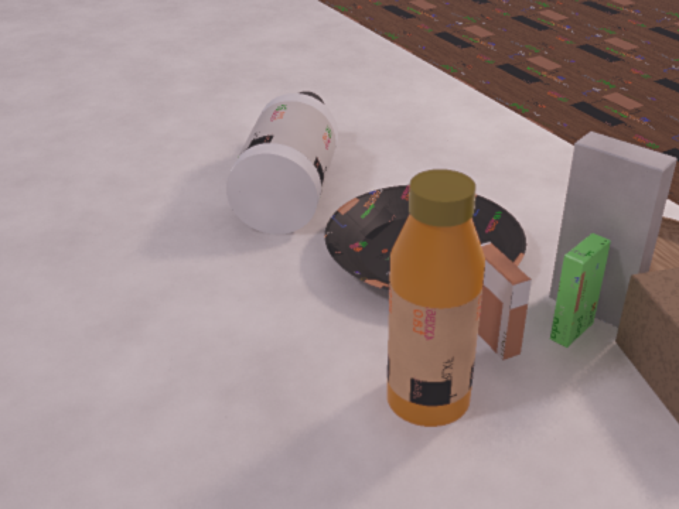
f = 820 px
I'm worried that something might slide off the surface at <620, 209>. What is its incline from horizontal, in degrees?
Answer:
90
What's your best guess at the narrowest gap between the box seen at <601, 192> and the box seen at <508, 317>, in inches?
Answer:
2
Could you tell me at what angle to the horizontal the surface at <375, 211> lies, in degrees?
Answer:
32
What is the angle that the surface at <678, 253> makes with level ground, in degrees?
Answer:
0
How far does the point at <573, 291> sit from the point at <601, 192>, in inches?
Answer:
2
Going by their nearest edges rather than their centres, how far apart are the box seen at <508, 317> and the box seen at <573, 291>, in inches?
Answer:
1
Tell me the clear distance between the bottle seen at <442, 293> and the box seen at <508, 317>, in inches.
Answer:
1
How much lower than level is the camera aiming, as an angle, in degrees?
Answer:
35
